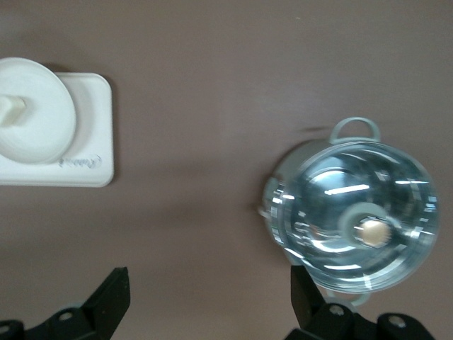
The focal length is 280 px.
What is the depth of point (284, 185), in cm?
43.8
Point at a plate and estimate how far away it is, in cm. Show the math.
Pixel: (39, 136)
Edges: (38, 63), (38, 163)
Apparent size = 163 - 63 = 100 px
Physical size ≈ 19.4 cm
Distance = focal length * physical size / apparent size = 280 * 19.4 / 100 = 54.3 cm
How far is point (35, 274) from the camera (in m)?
0.587
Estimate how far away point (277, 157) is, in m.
0.539
